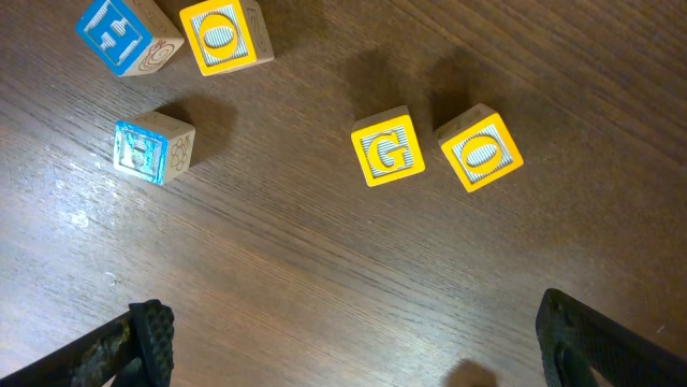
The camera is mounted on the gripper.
1. Give the distance from the end effector fingertips to the blue block at (140, 159). Tell me briefly.
It measures 15.7cm.
2. How far is it, along the gripper's heading, from the fingertips to the cube at (384, 140)? Tell me briefly.
About 9.5cm, forward only.
3. For alignment with the cube at (384, 140), would you move the gripper left or right? Tell me briefly.
Right.
4. To line the tool tip up with the cube at (384, 140), do you move up or down in the image? Tell me briefly.
Camera frame says up.
